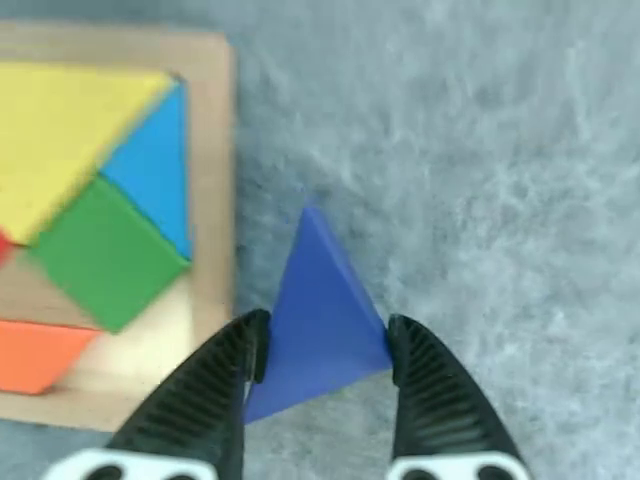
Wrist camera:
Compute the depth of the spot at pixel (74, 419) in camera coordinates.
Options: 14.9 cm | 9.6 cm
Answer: 14.9 cm
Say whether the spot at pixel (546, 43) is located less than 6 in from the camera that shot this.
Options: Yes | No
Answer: Yes
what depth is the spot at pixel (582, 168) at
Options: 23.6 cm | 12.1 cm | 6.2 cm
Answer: 12.1 cm
